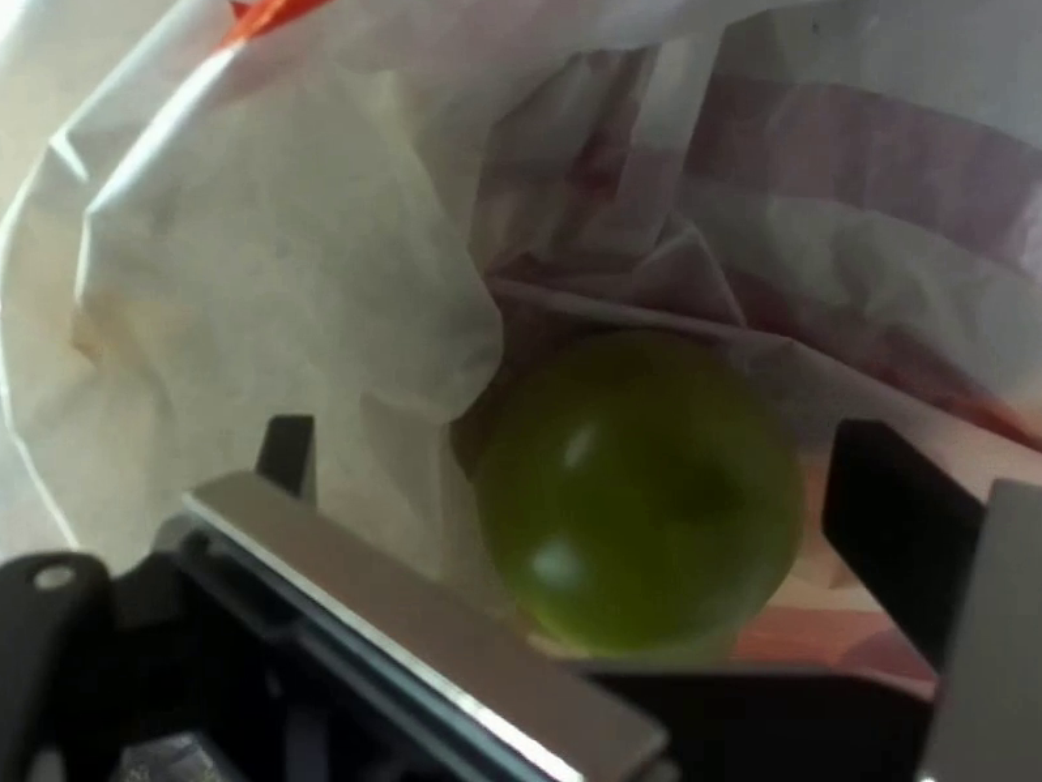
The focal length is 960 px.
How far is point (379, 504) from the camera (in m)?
0.177
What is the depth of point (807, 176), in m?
0.182
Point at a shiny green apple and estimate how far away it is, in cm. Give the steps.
Pixel: (636, 479)
Endpoints: (479, 512), (798, 471)
Size in pixels = √((798 - 479)² + (512 - 471)²) = 322 px
Real size ≈ 6.1 cm
Distance = focal length × real size / size in pixels = 960 × 6.1 / 322 = 18.2 cm
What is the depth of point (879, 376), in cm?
20.4
